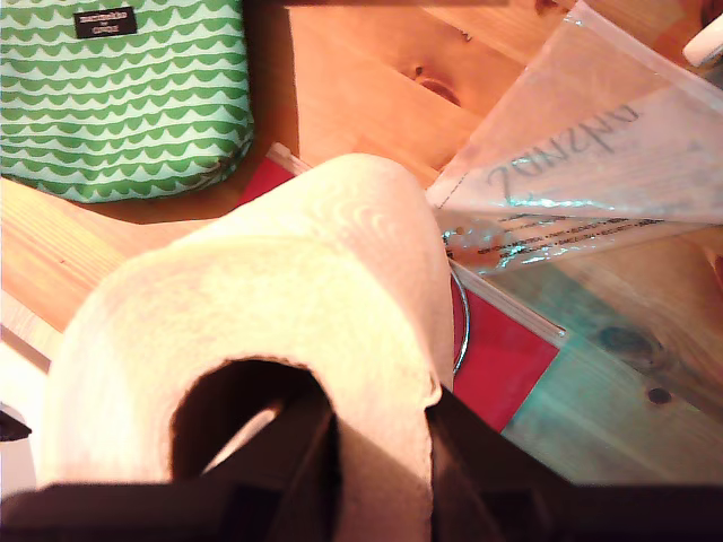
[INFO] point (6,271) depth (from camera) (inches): 17
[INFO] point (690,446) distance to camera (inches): 14
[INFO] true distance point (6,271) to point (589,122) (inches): 19
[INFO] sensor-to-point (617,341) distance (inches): 14
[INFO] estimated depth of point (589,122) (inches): 14
